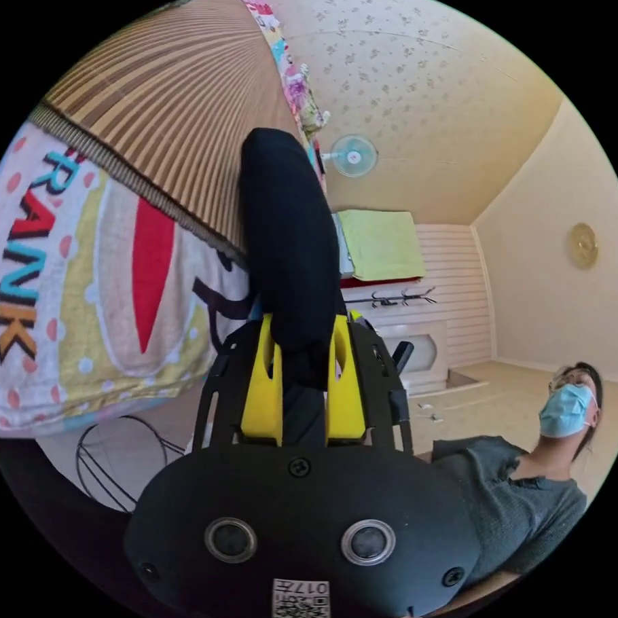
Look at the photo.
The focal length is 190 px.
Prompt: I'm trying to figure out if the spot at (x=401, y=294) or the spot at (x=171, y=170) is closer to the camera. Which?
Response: Should be the spot at (x=171, y=170).

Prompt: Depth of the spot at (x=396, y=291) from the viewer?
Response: That's 2205 mm.

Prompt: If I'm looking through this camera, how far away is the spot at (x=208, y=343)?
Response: About 117 mm from the camera.

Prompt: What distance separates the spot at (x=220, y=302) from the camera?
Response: Looks like 128 mm.

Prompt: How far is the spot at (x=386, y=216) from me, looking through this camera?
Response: The spot at (x=386, y=216) sits about 2076 mm away.

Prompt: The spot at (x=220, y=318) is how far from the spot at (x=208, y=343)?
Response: About 20 mm apart.

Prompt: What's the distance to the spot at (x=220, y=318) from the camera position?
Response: It's about 128 mm away.

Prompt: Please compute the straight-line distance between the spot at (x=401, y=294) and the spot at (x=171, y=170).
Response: ~2443 mm

